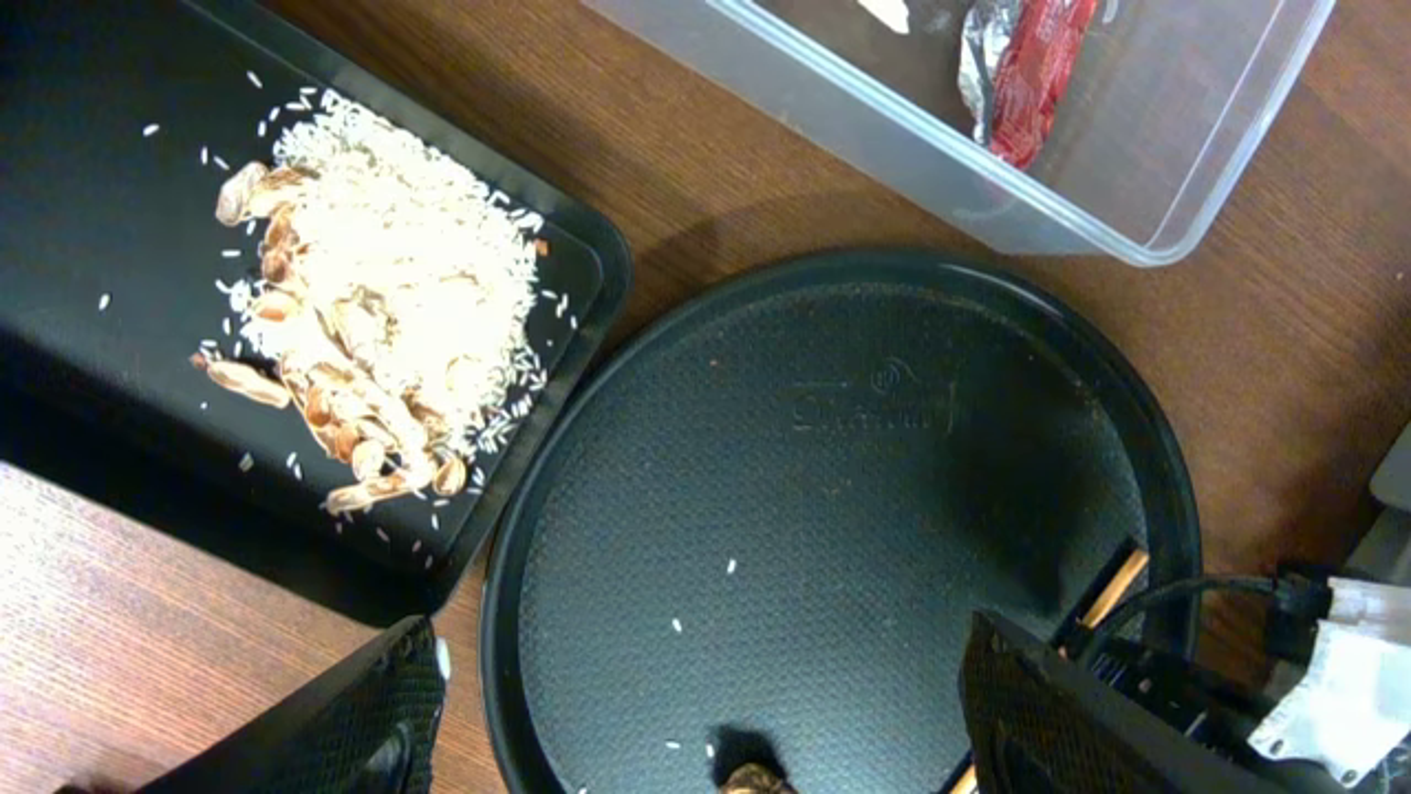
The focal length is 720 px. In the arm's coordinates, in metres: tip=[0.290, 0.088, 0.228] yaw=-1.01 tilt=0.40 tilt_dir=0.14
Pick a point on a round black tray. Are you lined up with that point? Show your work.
Round black tray: at (865, 455)
Going straight down, the gripper lands at: (616, 425)
Error right in the image ≈ 0.121 m
Error up in the image ≈ -0.017 m
Image right, in the arm's axes = (cos(yaw), sin(yaw)) = (cos(-1.01), sin(-1.01)) = (0.532, -0.847)
Image up, in the arm's axes = (-sin(yaw), cos(yaw)) = (0.847, 0.532)
Move = error right × image right + error up × image up = 0.121 × (0.532, -0.847) + (-0.017) × (0.847, 0.532) = (0.050, -0.112) m
Goal = tip + move = (0.290, 0.088) + (0.050, -0.112) = (0.340, -0.024) m
Length of the move = √(0.050² + (-0.112)²) = 0.123 m
Lined up (within 0.02 m)? 0.123 ≥ 0.02, so no
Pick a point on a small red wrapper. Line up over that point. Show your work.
Small red wrapper: at (1041, 58)
Going straight down, the gripper lands at: (616, 425)
Error right in the image ≈ 0.185 m
Error up in the image ≈ 0.165 m
Image right, in the arm's axes = (cos(yaw), sin(yaw)) = (cos(-1.01), sin(-1.01)) = (0.532, -0.847)
Image up, in the arm's axes = (-sin(yaw), cos(yaw)) = (0.847, 0.532)
Move = error right × image right + error up × image up = 0.185 × (0.532, -0.847) + 0.165 × (0.847, 0.532) = (0.238, -0.069) m
Goal = tip + move = (0.290, 0.088) + (0.238, -0.069) = (0.528, 0.019) m
Length of the move = √(0.238² + (-0.069)²) = 0.248 m
Lined up before moving (within 0.02 m)? 0.248 ≥ 0.02, so no
